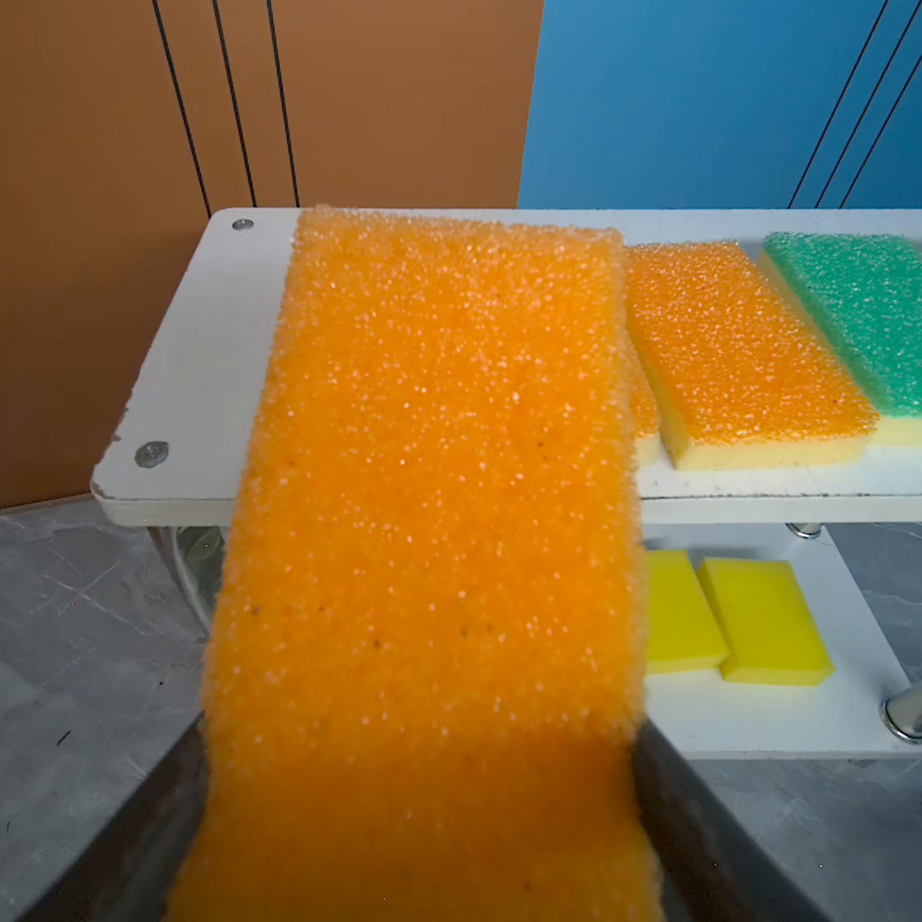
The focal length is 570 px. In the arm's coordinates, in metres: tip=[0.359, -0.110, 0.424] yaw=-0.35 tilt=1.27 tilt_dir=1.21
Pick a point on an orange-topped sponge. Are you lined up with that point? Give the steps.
Orange-topped sponge: at (427, 649)
Spot straight below the gripper: (416, 733)
Offset right in the picture ~ 0.001 m
Offset up in the picture ~ 0.006 m
Picture right, in the arm's axes = (cos(yaw), sin(yaw)) = (cos(-0.35), sin(-0.35)) = (0.939, -0.343)
Picture up, in the arm's axes = (-sin(yaw), cos(yaw)) = (0.343, 0.939)
Move = offset right * picture right + offset up * picture up = 0.001 * (0.939, -0.343) + 0.006 * (0.343, 0.939) = (0.003, 0.005) m
Goal = tip + move = (0.359, -0.110) + (0.003, 0.005) = (0.362, -0.105) m
Distance to move = sqrt(0.003**2 + 0.005**2) = 0.006 m
Lined up (within 0.02 m)? 0.006 < 0.02, so yes
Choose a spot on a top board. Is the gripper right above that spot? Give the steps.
Top board: at (168, 469)
Spot straight below the gripper: (416, 733)
Offset right in the picture ~ -0.089 m
Offset up in the picture ~ 0.104 m
Picture right, in the arm's axes = (cos(yaw), sin(yaw)) = (cos(-0.35), sin(-0.35)) = (0.939, -0.343)
Picture up, in the arm's axes = (-sin(yaw), cos(yaw)) = (0.343, 0.939)
Move = offset right * picture right + offset up * picture up = -0.089 * (0.939, -0.343) + 0.104 * (0.343, 0.939) = (-0.048, 0.128) m
Goal = tip + move = (0.359, -0.110) + (-0.048, 0.128) = (0.311, 0.018) m
Distance to move = sqrt((-0.048)**2 + 0.128**2) = 0.137 m
Lined up (within 0.02 m)? 0.137 >= 0.02, so no
